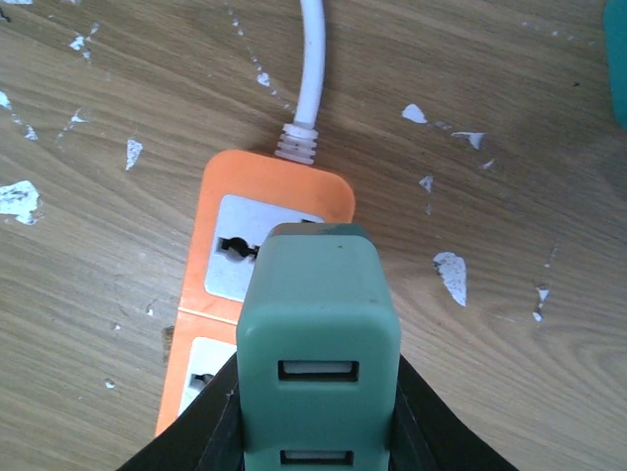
Operator: Estimate the camera's range to the spot at pixel (193, 353). (Unit: inches)
Robot: That's 5.2 inches.
Operator: how far is it the spot at pixel (562, 264) to the spot at pixel (138, 321)
(Unit: inches)
Robot: That's roughly 6.8 inches.
Operator: At what distance from the camera does the spot at pixel (138, 321) appear? (Unit: inches)
Robot: The depth is 6.6 inches.
Operator: Give me the range from the camera to the spot at pixel (446, 211). (Unit: inches)
Robot: That's 5.8 inches.
Operator: Need depth of the spot at pixel (365, 25) from the camera. (Unit: inches)
Robot: Estimated at 5.4 inches.
Operator: Need depth of the spot at pixel (562, 264) from the camera. (Unit: inches)
Robot: 5.7 inches or so.
Operator: quick q: the spot at pixel (131, 51) under 4.2 inches from the cam? True or false?
Robot: false
